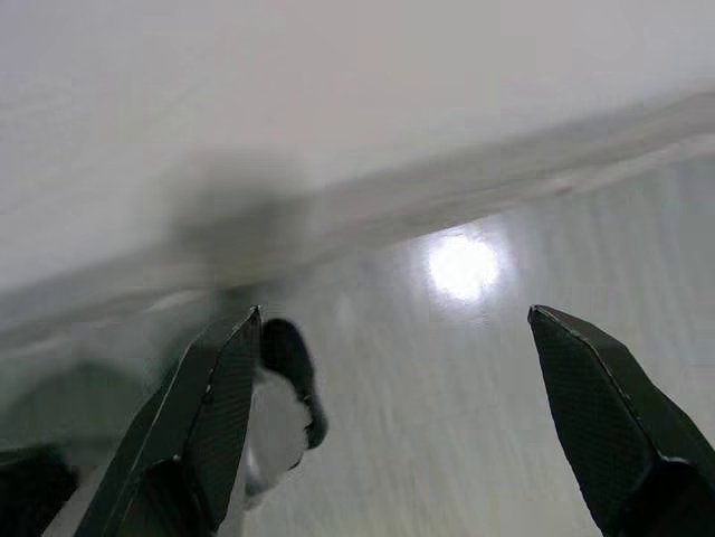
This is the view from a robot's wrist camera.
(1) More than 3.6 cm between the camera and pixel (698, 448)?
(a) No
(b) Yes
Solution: (b)
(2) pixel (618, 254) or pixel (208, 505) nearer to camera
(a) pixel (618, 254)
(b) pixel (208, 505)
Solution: (b)
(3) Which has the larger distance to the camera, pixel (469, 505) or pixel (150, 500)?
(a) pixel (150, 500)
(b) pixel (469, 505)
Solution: (b)
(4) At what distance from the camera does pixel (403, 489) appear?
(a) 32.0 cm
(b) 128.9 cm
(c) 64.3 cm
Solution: (c)
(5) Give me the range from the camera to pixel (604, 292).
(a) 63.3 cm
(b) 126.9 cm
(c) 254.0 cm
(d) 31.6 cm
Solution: (a)
